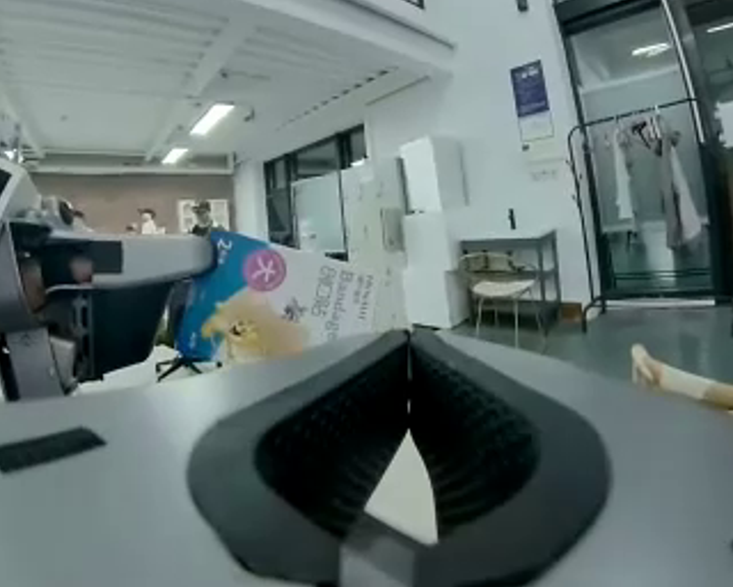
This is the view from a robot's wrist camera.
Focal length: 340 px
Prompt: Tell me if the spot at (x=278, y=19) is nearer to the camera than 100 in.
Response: yep

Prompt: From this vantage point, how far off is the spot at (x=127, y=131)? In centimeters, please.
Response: 413.2 cm

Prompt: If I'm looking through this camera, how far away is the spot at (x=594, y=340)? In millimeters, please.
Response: 2119 mm

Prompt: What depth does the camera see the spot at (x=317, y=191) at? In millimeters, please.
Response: 4860 mm

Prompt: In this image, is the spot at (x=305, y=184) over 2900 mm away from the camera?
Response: yep

